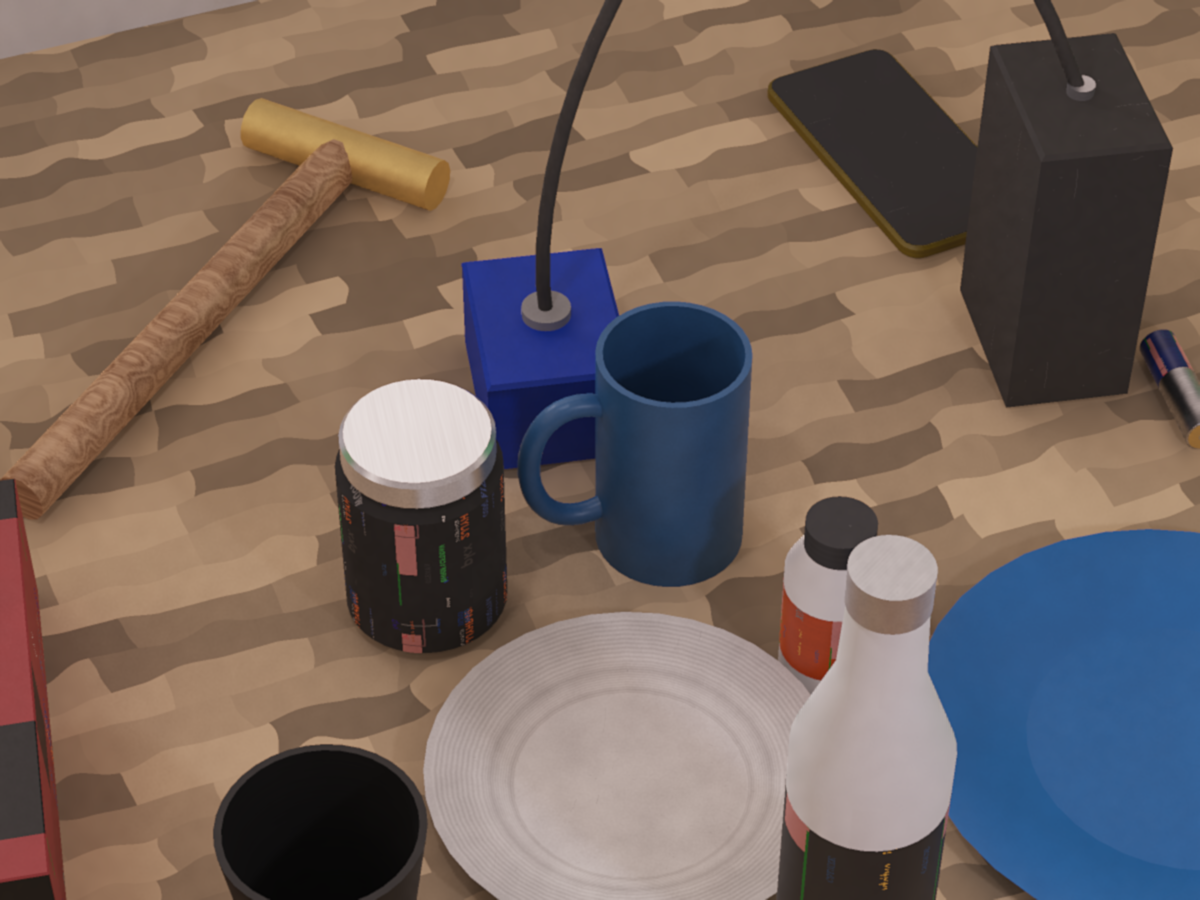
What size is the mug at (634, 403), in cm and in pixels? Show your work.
True size ≈ 12.2 cm
Edge pixels: (625, 575), (640, 306)
Size in the image = sqrt((640 - 625)^2 + (575 - 306)^2) = 269 px
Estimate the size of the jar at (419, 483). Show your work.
True size ≈ 11.9 cm
Edge pixels: (416, 380), (425, 652)
Size in the image = sqrt((425 - 416)^2 + (652 - 380)^2) = 272 px
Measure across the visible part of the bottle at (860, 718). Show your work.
True size ≈ 5.4 cm
Edge pixels: (797, 714), (950, 726)
Size in the image = sqrt((950 - 797)^2 + (726 - 714)^2) = 153 px
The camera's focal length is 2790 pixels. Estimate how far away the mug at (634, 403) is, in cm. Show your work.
Depth = focal length * true size / size in the image = 2790 * 12.2 / 269 = 126.5 cm
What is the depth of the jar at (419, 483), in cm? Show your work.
Depth = focal length * true size / size in the image = 2790 * 11.9 / 272 = 122.1 cm
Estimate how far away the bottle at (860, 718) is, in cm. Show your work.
Depth = focal length * true size / size in the image = 2790 * 5.4 / 153 = 98.5 cm
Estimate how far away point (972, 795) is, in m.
1.142
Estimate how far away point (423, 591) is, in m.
1.178
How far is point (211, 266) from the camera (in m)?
1.357
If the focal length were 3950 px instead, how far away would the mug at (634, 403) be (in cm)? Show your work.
Depth = focal length * true size / size in the image = 3950 * 12.2 / 269 = 179.1 cm
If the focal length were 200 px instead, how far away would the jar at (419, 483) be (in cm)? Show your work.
Depth = focal length * true size / size in the image = 200 * 11.9 / 272 = 8.8 cm
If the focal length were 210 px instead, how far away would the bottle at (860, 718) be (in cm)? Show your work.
Depth = focal length * true size / size in the image = 210 * 5.4 / 153 = 7.4 cm
